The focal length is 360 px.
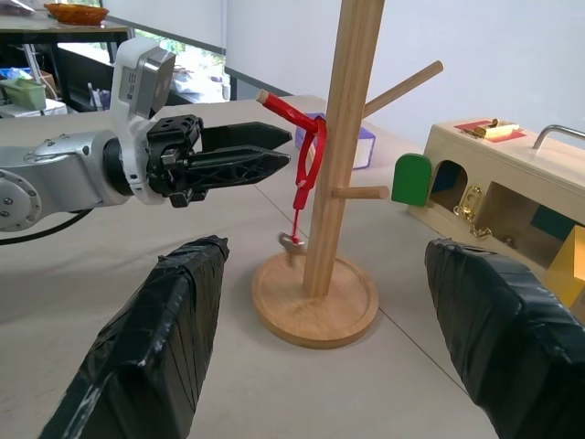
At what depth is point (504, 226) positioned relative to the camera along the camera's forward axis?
0.455 m

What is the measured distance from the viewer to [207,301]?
83mm

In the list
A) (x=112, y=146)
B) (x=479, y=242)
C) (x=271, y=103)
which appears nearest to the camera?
(x=271, y=103)

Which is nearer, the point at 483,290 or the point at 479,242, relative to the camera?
the point at 483,290

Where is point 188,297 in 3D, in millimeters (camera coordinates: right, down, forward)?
(-19, 15, 71)

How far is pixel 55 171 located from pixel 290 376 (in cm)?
24.0

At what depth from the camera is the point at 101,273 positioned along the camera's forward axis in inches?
14.01

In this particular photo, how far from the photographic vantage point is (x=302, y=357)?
0.304 metres

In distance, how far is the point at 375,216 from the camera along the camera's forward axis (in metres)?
0.506

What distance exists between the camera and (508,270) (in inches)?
2.82

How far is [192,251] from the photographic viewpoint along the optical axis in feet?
0.289

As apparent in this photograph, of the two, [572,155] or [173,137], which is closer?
[173,137]

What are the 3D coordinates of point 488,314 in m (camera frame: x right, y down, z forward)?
(0.039, 0.018, 0.069)

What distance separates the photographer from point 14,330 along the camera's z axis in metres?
0.296

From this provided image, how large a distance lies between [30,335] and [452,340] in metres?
0.332

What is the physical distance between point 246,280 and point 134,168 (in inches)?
6.39

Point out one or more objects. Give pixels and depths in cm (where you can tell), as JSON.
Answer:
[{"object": "keychain", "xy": [307, 174]}, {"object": "small silver key", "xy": [290, 243], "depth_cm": 39.1}]
